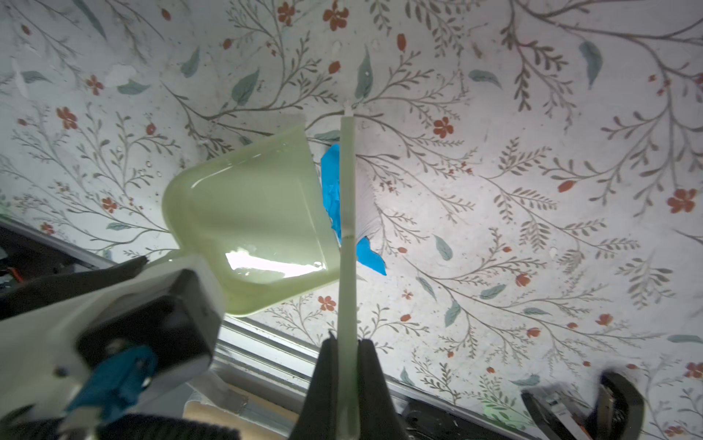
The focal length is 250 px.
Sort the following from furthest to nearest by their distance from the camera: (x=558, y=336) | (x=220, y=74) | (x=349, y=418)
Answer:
(x=558, y=336) → (x=220, y=74) → (x=349, y=418)

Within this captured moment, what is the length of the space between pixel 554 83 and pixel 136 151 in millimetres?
340

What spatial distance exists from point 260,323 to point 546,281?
0.284m

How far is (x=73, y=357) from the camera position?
7.9cm

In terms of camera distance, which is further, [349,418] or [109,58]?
[109,58]

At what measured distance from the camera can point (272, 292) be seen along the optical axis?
23.7 centimetres

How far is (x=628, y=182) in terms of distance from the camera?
18.0 centimetres

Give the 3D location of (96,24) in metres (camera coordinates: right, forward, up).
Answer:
(-0.199, 0.193, 0.140)

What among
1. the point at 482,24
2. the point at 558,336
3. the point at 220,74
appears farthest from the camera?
the point at 558,336

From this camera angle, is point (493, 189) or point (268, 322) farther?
point (268, 322)

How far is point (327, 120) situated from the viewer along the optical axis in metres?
0.194

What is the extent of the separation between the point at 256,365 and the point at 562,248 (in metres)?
0.333

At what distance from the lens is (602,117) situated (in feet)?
0.555

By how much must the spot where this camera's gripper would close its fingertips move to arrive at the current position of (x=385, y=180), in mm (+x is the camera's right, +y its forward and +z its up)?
(31, 109, 77)

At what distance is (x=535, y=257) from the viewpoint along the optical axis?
207mm

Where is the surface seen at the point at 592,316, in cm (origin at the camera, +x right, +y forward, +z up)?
(21.6, 21.8, -8.5)

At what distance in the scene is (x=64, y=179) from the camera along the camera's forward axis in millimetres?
245

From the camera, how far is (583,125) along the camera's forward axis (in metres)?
0.172

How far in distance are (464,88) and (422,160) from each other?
5.4 centimetres

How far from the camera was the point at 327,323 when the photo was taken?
0.261 meters

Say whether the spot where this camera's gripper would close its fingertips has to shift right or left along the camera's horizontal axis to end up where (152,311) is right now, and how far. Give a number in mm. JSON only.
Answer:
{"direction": "left", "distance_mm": 67}

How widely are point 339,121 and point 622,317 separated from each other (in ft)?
0.953

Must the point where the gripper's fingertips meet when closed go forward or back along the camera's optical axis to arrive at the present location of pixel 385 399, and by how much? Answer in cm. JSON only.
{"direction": "back", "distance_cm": 2.9}

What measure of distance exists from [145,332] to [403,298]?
199 mm

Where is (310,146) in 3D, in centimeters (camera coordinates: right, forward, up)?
(-3.2, 20.2, 5.2)

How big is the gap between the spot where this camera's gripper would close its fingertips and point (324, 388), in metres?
0.027

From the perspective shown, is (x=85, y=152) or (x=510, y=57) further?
(x=85, y=152)
